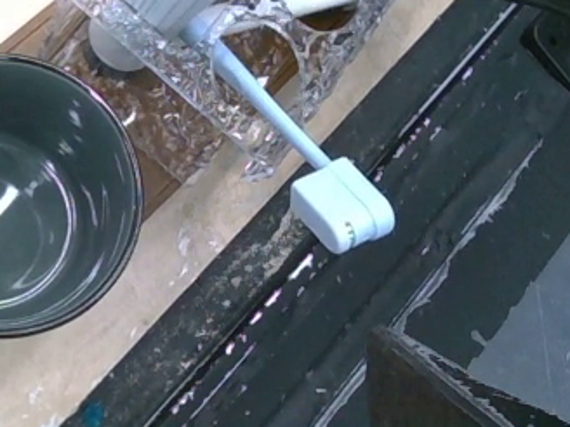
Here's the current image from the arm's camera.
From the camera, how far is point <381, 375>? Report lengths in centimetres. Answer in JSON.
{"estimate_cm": 13.8}
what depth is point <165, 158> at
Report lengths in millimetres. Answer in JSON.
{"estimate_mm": 338}
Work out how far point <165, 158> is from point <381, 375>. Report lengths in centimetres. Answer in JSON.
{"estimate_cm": 22.0}
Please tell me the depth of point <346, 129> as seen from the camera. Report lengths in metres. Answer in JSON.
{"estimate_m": 0.422}
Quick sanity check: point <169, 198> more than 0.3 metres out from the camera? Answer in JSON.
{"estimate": true}
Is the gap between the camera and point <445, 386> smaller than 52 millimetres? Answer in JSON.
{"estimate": false}
